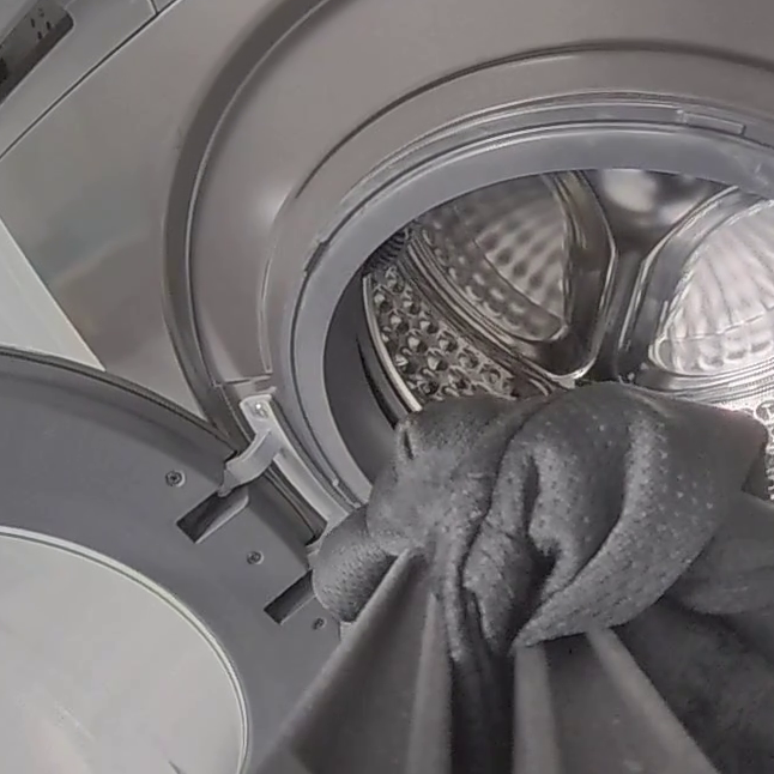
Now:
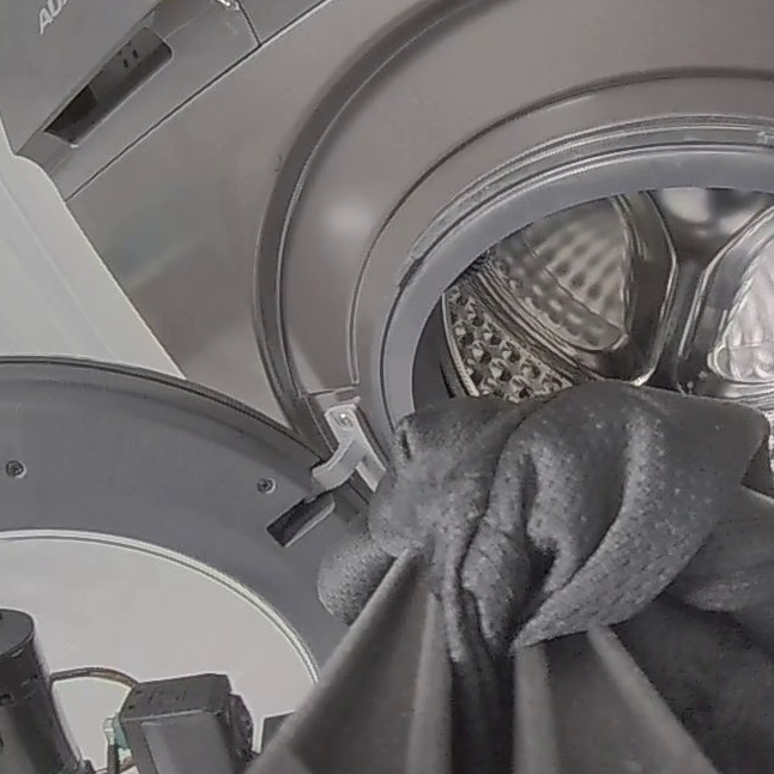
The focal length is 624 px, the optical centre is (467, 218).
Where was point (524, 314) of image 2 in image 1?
[463, 303]
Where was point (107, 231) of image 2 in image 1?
[19, 211]
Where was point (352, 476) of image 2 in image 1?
[269, 469]
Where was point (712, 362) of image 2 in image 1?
[653, 354]
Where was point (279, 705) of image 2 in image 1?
[198, 706]
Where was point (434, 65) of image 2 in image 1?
[337, 34]
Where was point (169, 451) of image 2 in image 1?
[75, 441]
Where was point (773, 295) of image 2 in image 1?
[717, 287]
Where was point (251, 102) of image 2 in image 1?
[152, 74]
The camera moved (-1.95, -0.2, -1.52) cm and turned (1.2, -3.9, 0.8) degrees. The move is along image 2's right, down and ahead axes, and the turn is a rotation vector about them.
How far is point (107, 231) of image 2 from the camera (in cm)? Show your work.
In image 1: (19, 211)
Lens distortion: too large to triangulate
Depth ≈ 34.8 cm
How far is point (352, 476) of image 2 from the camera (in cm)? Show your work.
In image 1: (269, 469)
Lens distortion: too large to triangulate
Depth ≈ 36.2 cm
